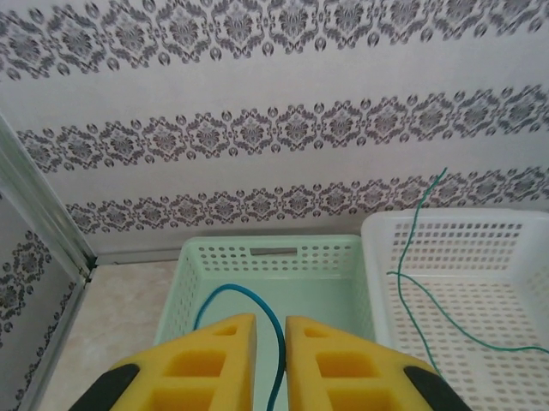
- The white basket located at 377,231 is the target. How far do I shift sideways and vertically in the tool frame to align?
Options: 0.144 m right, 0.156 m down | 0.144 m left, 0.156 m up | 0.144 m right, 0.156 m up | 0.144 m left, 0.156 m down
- 0.144 m right, 0.156 m down
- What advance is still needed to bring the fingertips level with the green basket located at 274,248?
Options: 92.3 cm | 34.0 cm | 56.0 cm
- 34.0 cm
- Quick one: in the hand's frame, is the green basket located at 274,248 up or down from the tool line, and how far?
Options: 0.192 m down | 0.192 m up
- 0.192 m down
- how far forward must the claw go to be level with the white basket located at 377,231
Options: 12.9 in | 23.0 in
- 12.9 in
